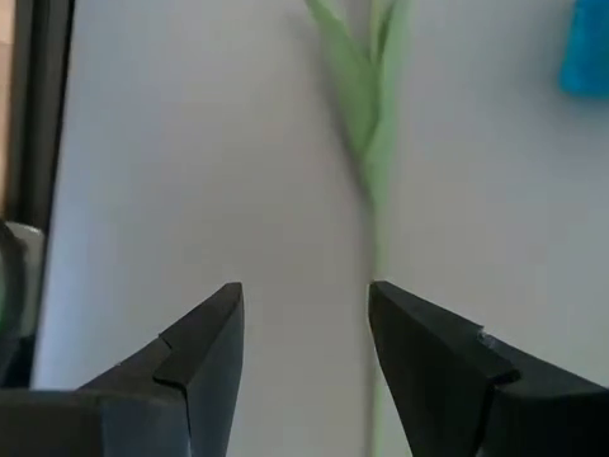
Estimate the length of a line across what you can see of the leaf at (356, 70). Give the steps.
True size ≈ 1.9 cm
Opposite edges: (334, 78), (374, 65)
Size in pixels = √((374 − 334)² + (78 − 65)²) = 42 px
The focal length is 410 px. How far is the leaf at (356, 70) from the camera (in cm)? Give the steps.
Depth = focal length × true size / size in pixels = 410 × 1.9 / 42 = 18.5 cm
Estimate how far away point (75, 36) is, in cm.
17.2
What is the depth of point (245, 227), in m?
0.197
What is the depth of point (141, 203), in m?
0.190
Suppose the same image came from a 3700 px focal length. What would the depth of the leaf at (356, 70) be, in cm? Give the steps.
Depth = focal length × true size / size in pixels = 3700 × 1.9 / 42 = 167.4 cm
